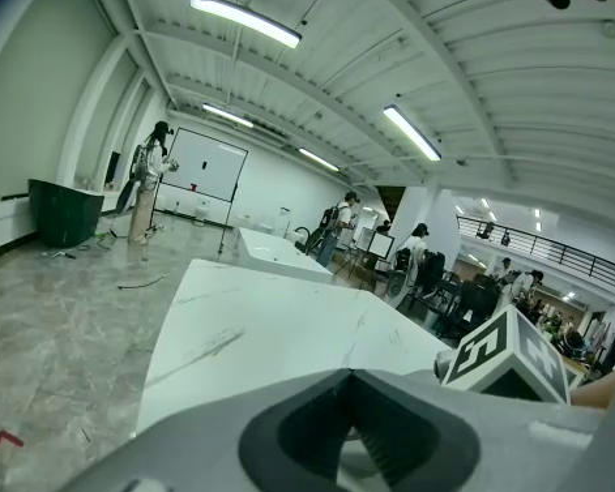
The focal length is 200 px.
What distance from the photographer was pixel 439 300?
2805mm

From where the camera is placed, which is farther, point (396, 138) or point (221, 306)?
point (396, 138)

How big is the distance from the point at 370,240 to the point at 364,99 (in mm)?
2256

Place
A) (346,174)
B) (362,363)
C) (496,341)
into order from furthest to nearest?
(346,174) > (362,363) > (496,341)

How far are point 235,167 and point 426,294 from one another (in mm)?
3836

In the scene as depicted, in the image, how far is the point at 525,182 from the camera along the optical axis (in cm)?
176.1

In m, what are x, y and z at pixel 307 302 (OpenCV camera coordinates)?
(-0.003, 0.153, 0.528)

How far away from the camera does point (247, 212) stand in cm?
464.6

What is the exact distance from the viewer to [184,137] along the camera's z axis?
8.790 ft

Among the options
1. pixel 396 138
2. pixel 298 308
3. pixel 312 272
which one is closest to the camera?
pixel 298 308

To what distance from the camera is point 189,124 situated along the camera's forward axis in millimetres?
4041

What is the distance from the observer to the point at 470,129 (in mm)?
1819

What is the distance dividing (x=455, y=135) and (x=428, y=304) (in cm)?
261.7

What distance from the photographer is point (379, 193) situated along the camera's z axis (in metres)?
4.302

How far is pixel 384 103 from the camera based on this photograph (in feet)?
7.493

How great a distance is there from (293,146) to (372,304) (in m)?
4.593

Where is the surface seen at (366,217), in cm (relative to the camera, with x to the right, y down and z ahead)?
(128.1, -65.9, 422.9)

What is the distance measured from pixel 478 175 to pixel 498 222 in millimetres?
1422

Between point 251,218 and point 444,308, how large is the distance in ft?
14.490

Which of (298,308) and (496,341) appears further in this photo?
(298,308)

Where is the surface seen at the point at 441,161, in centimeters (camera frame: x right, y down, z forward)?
(217.1, -151.3, 273.0)

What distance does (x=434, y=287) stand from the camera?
285.9 centimetres

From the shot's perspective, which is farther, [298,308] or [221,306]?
[298,308]
